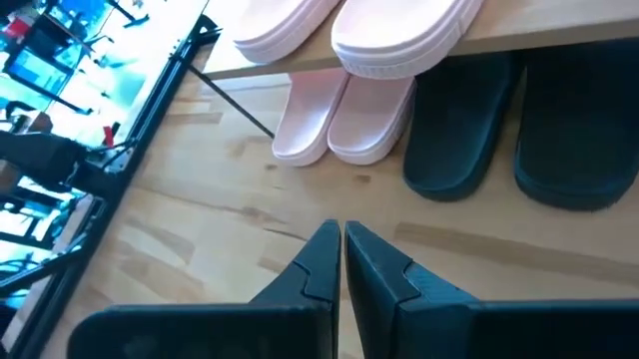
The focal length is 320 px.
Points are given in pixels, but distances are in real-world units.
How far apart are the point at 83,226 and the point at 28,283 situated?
0.424 ft

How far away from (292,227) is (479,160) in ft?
0.707

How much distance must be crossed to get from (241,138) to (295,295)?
48.3 cm

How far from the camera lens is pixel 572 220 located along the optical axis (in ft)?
0.805

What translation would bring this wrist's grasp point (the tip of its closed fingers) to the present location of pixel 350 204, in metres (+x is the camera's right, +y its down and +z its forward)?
(0.026, 0.009, 0.249)

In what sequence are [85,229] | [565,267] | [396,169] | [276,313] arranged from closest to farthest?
1. [276,313]
2. [565,267]
3. [396,169]
4. [85,229]

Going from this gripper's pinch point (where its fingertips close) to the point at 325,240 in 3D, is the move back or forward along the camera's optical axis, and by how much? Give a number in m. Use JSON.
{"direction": "back", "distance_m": 0.023}

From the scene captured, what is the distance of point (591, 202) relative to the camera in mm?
228

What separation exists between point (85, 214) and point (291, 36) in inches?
25.18

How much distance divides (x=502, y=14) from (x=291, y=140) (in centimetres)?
26.8

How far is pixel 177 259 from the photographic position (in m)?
0.477

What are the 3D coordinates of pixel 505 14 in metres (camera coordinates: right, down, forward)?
(0.109, -0.096, 0.186)

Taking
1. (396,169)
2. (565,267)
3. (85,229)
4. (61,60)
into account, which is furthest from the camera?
(61,60)

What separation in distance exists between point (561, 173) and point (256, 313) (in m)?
0.276

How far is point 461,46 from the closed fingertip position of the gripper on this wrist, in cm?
15.2

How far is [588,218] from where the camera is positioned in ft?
0.790

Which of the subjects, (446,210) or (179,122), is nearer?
(446,210)

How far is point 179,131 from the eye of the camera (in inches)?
25.23

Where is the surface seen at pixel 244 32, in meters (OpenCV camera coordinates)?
(-0.062, -0.125, 0.274)

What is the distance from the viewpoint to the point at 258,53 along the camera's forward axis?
0.879 ft

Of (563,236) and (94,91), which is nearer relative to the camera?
(563,236)

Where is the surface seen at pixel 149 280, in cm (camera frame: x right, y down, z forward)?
(-25.8, 15.4, 49.4)

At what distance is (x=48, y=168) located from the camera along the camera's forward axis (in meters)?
0.547

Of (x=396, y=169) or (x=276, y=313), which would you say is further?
(x=396, y=169)

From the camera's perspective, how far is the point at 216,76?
13.63 inches

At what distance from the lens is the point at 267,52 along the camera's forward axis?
0.264 meters

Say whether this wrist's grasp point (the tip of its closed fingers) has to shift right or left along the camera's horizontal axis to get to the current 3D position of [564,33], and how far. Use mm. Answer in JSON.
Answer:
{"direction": "right", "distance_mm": 117}
